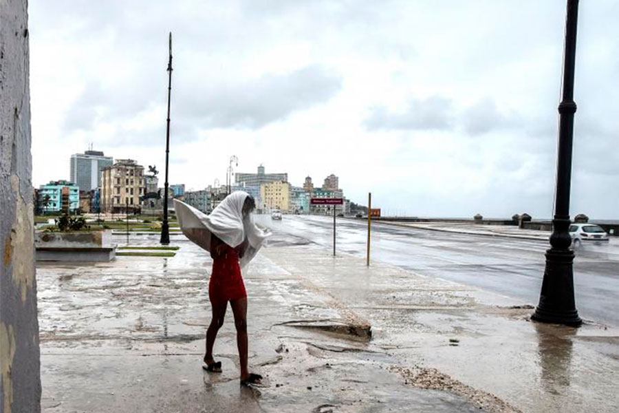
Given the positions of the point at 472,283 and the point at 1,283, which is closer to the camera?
the point at 1,283

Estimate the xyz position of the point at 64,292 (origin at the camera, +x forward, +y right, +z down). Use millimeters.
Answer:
(9984, -4550, 1602)

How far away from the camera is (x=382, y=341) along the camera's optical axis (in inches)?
287

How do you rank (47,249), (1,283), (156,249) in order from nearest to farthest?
(1,283)
(47,249)
(156,249)

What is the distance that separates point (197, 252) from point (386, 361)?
48.7 feet

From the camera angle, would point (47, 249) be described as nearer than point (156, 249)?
Yes

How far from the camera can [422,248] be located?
27312mm

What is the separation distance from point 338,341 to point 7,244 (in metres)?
5.39

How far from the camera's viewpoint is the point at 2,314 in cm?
220

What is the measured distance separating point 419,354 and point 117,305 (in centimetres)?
505

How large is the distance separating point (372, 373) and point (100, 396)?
2.63 m

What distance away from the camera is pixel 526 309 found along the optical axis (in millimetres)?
9984

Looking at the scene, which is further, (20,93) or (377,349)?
(377,349)

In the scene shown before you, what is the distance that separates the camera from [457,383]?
17.6 feet

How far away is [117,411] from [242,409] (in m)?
0.97

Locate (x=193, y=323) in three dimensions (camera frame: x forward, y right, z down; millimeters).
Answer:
(7633, -1644, 1654)

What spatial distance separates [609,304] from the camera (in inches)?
433

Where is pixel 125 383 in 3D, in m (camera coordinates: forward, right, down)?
(4.87, -1.67, 1.60)

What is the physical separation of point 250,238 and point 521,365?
352 centimetres

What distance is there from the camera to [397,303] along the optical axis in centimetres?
1039

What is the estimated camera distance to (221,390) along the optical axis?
15.7 ft

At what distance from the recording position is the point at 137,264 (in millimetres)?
15336

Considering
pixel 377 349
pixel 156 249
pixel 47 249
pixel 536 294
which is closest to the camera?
pixel 377 349
